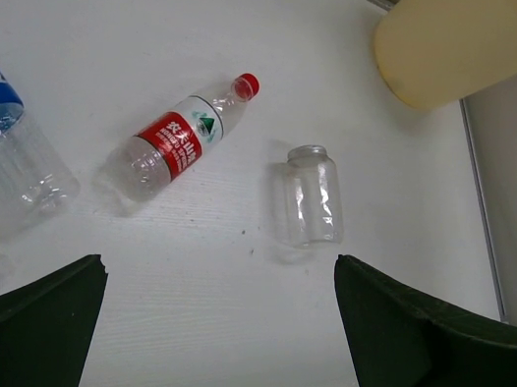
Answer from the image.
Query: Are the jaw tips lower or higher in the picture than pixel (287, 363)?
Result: higher
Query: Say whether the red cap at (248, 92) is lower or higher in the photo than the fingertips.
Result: higher
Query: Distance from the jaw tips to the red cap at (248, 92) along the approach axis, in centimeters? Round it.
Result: 35
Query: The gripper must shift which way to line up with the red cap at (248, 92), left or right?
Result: right
